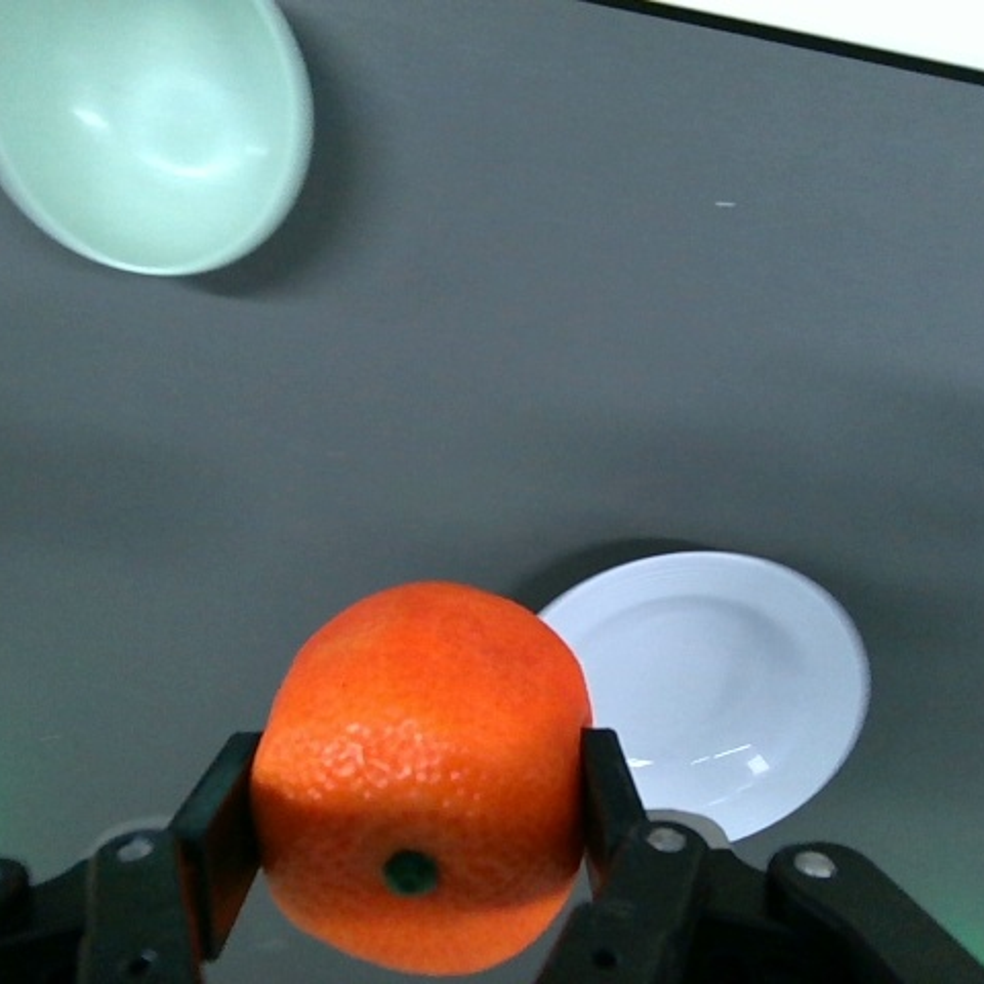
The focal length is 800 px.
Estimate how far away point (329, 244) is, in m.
0.398
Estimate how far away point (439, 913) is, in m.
0.134
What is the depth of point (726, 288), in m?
0.409
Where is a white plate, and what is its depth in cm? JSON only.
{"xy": [726, 671], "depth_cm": 48.8}
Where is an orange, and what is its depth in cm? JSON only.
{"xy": [417, 798], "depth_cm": 12.8}
